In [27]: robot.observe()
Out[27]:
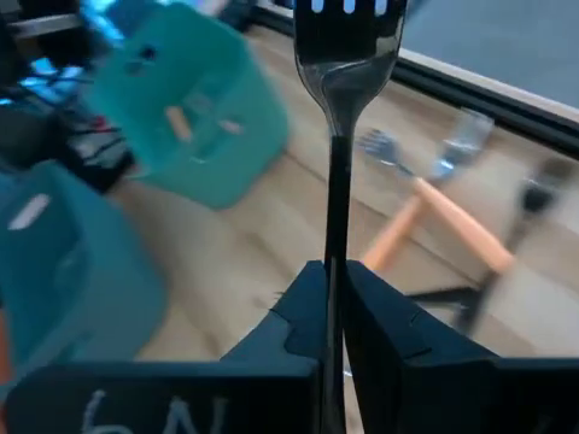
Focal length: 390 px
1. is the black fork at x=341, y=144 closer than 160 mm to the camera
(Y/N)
Y.
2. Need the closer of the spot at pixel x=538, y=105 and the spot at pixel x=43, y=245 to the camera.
Out of the spot at pixel x=538, y=105 and the spot at pixel x=43, y=245, closest to the camera is the spot at pixel x=538, y=105.
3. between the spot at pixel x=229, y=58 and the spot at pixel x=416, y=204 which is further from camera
Of the pair the spot at pixel x=229, y=58 and the spot at pixel x=416, y=204, the one farther out is the spot at pixel x=229, y=58.
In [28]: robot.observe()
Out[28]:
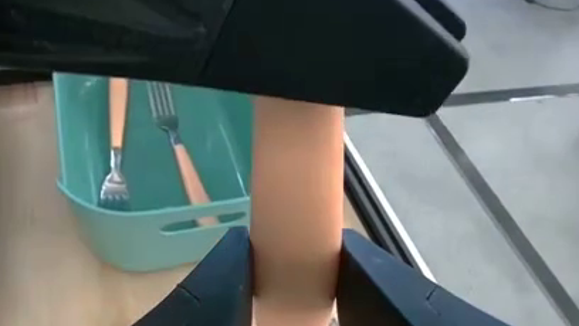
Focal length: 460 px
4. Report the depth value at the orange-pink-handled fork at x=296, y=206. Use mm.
From the look of it, the orange-pink-handled fork at x=296, y=206 is 88 mm from the camera.
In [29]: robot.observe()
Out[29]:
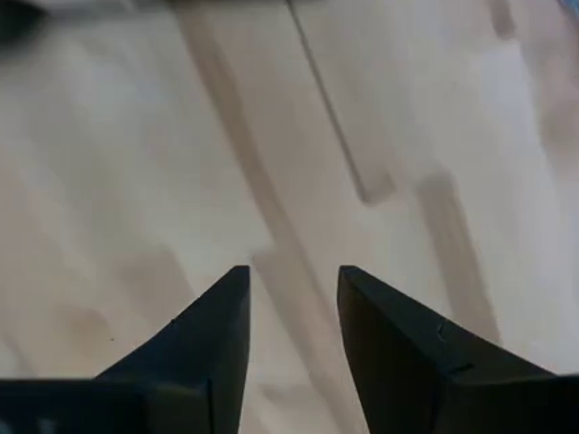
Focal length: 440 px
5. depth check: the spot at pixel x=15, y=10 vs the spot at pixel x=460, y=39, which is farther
From the camera's viewpoint, the farther of the spot at pixel x=15, y=10 and the spot at pixel x=460, y=39 is the spot at pixel x=460, y=39.
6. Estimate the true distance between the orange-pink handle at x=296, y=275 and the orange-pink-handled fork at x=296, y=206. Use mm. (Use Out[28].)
As the crow flies, the orange-pink handle at x=296, y=275 to the orange-pink-handled fork at x=296, y=206 is 16 mm.
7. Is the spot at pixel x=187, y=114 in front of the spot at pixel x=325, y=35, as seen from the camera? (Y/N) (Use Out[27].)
N.
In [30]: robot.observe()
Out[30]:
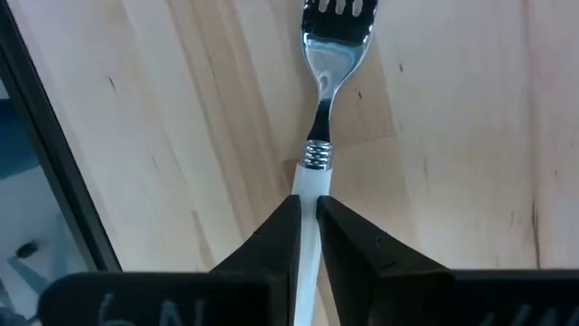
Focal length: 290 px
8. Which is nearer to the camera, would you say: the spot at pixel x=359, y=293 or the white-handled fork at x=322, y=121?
Out of the spot at pixel x=359, y=293 and the white-handled fork at x=322, y=121, closest to the camera is the spot at pixel x=359, y=293.
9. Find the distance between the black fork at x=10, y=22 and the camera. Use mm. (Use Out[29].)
The black fork at x=10, y=22 is at a depth of 163 mm.
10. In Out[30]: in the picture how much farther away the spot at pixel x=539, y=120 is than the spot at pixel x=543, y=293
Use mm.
The spot at pixel x=539, y=120 sits deeper in the scene than the spot at pixel x=543, y=293, by 37 mm.
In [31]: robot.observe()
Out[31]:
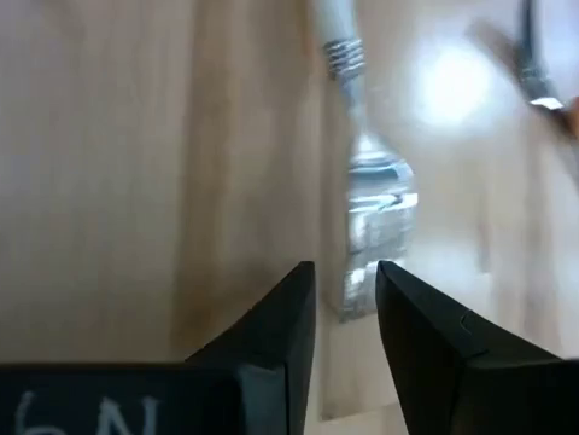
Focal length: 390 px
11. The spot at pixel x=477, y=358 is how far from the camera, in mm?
The spot at pixel x=477, y=358 sits 59 mm from the camera.
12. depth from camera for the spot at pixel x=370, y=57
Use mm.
Along the camera's viewing axis, the spot at pixel x=370, y=57 is 142 mm out.
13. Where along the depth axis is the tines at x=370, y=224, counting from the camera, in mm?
The camera sees the tines at x=370, y=224 at a depth of 121 mm.
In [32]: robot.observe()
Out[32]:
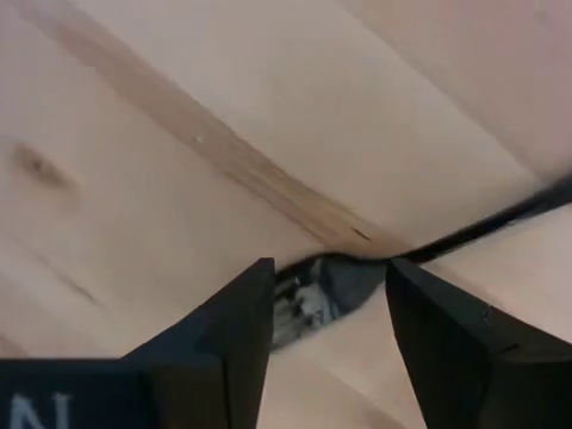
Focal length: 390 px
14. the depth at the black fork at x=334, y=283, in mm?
The black fork at x=334, y=283 appears at a camera distance of 124 mm.
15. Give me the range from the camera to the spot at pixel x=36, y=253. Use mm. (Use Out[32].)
The estimated depth of the spot at pixel x=36, y=253 from the camera is 137 mm.
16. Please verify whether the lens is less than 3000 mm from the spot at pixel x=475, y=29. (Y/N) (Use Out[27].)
Y.
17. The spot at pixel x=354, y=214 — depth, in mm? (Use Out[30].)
The camera sees the spot at pixel x=354, y=214 at a depth of 89 mm.
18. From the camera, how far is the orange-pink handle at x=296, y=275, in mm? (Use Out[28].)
The z-distance from the camera to the orange-pink handle at x=296, y=275 is 94 mm.
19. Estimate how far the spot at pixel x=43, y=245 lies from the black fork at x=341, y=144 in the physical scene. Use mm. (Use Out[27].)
The real-world distance between the black fork at x=341, y=144 and the spot at pixel x=43, y=245 is approximately 610 mm.
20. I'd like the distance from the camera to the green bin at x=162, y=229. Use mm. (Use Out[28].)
The distance between the camera and the green bin at x=162, y=229 comes out to 306 mm.
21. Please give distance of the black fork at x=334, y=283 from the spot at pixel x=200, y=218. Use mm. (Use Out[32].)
The black fork at x=334, y=283 and the spot at pixel x=200, y=218 are 47 mm apart.
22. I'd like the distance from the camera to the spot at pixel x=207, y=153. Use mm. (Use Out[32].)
Looking through the camera, the spot at pixel x=207, y=153 is about 120 mm away.
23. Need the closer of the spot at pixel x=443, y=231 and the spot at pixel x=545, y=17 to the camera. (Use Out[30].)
Depth-wise, of the spot at pixel x=443, y=231 and the spot at pixel x=545, y=17, the nearer is the spot at pixel x=545, y=17.
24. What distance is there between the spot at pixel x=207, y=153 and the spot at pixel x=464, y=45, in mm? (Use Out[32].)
Straight-line distance, the spot at pixel x=207, y=153 to the spot at pixel x=464, y=45: 78 mm.
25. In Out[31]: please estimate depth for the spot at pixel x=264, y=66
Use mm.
The camera is separated from the spot at pixel x=264, y=66 by 120 mm.
